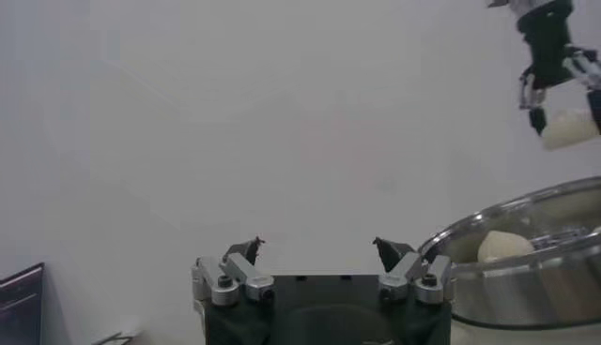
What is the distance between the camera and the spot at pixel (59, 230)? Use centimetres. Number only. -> 72.5
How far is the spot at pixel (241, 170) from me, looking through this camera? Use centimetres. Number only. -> 70.2
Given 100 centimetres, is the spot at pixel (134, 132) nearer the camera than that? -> yes
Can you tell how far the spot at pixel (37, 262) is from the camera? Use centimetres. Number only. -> 72.5
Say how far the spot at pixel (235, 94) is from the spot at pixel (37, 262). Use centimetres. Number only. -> 61.8
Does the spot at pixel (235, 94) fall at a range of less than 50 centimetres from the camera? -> no
